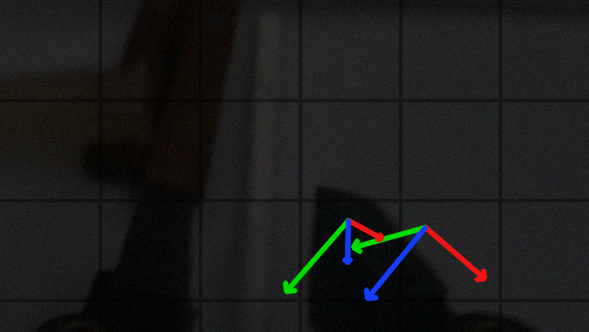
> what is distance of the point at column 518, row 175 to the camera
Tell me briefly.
Roughly 0.185 m.
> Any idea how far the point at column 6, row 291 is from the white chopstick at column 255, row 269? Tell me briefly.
~0.061 m
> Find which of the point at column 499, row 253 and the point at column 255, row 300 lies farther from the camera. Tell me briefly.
The point at column 499, row 253 lies farther out.
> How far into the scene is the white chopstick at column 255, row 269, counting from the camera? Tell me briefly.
Maybe 0.151 m.
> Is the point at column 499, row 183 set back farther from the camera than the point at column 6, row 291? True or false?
true
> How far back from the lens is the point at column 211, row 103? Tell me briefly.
Maybe 0.162 m.
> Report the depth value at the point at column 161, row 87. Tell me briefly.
Somewhere near 0.164 m.
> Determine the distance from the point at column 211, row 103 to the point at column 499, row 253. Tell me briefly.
About 0.087 m, straight-line.
